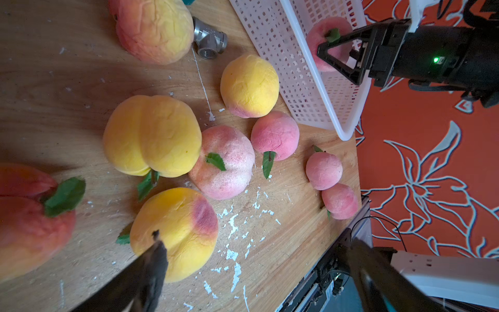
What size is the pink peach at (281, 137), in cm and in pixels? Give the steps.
True span ~ 7.1 cm
Edges: (255, 123), (297, 146)
Span in pixels = sqrt((297 - 255)**2 + (146 - 123)**2) = 48 px
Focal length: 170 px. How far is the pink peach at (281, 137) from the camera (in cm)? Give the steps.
Depth = focal length * true span / span in pixels = 170 * 7.1 / 48 = 25.1 cm
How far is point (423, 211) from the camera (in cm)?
57.7
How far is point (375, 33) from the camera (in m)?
0.223
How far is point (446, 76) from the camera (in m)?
0.212
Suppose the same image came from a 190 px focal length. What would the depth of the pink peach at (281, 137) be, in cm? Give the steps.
Depth = focal length * true span / span in pixels = 190 * 7.1 / 48 = 28.1 cm
